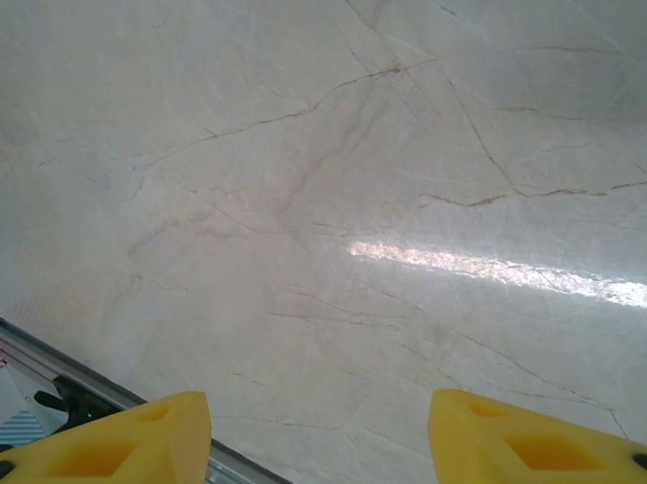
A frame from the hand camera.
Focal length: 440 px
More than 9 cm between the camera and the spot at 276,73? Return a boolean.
True
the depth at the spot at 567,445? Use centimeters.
6.9 cm
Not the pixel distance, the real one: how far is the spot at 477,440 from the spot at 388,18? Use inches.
5.0 in
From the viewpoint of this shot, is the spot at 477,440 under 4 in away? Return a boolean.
True
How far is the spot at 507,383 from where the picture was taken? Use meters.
0.177 m
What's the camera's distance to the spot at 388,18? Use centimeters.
14.1 cm
